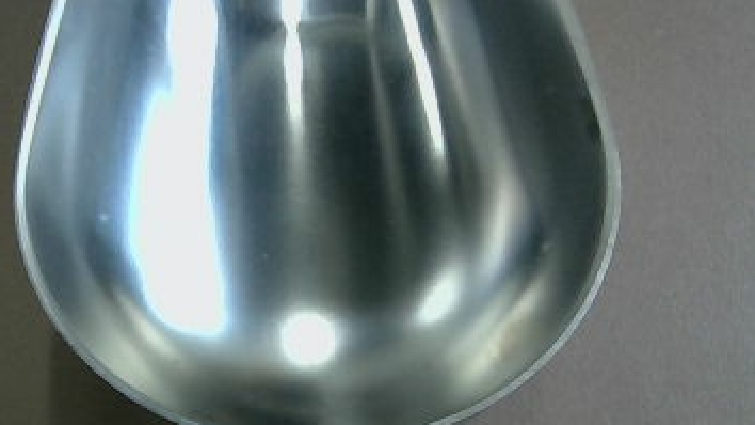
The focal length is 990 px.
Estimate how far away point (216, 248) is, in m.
0.176
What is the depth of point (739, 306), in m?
0.196
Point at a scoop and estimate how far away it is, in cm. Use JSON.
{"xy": [316, 189], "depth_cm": 18.1}
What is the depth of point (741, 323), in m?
0.195
